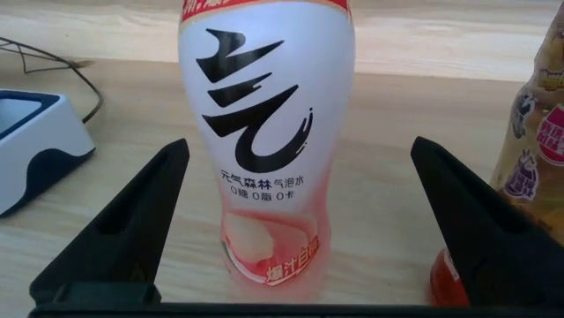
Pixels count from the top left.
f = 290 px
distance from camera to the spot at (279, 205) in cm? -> approximately 11.4 cm
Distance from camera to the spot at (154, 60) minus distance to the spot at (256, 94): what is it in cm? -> approximately 48.9 cm
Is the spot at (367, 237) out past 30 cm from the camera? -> no
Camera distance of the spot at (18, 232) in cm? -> approximately 23.5 cm
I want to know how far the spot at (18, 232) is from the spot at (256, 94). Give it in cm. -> approximately 26.8 cm
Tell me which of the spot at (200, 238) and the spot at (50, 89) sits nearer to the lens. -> the spot at (200, 238)
